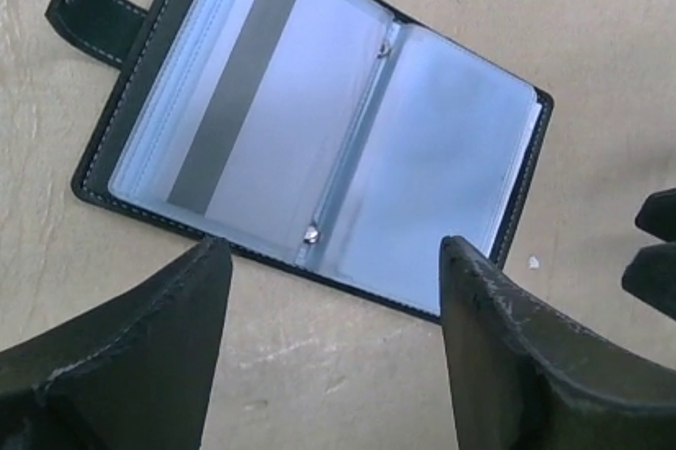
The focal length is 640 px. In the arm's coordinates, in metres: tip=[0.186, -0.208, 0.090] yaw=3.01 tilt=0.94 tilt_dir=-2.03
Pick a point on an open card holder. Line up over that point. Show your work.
Open card holder: at (311, 131)
Going straight down, the gripper lands at: (261, 227)
Offset right in the image: about 0.017 m
Offset up in the image: about 0.032 m
Image right, in the arm's axes = (cos(yaw), sin(yaw)) = (cos(3.01), sin(3.01)) = (-0.991, 0.131)
Image up, in the arm's axes = (-sin(yaw), cos(yaw)) = (-0.131, -0.991)
Move = offset right * image right + offset up * image up = 0.017 * (-0.991, 0.131) + 0.032 * (-0.131, -0.991) = (-0.021, -0.029) m
New position = tip + move = (0.186, -0.208) + (-0.021, -0.029) = (0.165, -0.237) m
Distance to move = sqrt((-0.021)^2 + (-0.029)^2) = 0.036 m
Lined up before the move (within 0.02 m)? 0.036 >= 0.02, so no
